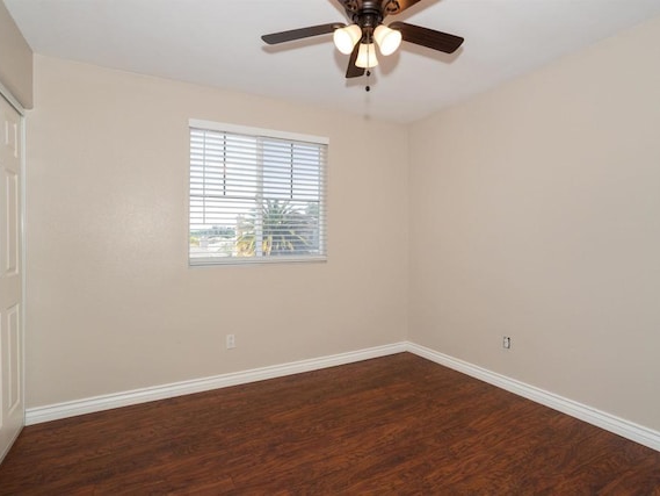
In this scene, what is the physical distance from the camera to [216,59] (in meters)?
2.64

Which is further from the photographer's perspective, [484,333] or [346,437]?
[484,333]

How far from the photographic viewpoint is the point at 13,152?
2.32 metres

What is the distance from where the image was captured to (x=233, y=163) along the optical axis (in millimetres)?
3212

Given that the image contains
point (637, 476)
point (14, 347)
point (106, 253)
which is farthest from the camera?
point (106, 253)

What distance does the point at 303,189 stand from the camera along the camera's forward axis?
3545 millimetres

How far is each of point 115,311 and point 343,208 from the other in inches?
86.6

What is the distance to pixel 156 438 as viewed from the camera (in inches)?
92.2

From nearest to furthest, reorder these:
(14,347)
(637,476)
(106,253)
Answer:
(637,476) → (14,347) → (106,253)

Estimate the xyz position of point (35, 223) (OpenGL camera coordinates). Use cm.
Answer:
(-206, 17, -255)

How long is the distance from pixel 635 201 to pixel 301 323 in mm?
2759

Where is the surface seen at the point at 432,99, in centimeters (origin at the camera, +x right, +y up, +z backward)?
(96, 140, -335)

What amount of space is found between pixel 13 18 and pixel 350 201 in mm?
2756

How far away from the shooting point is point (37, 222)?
256 centimetres

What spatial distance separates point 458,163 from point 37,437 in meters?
3.92

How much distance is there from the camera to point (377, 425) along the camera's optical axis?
96.6 inches

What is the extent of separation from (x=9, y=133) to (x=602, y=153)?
3817mm

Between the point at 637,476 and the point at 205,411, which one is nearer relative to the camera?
the point at 637,476

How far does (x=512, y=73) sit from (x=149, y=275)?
10.9 feet

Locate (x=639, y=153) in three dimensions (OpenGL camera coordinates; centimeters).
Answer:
(194, 59, -219)

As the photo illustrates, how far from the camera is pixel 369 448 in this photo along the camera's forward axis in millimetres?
2186

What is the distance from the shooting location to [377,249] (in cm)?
391

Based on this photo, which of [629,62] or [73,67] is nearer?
[629,62]
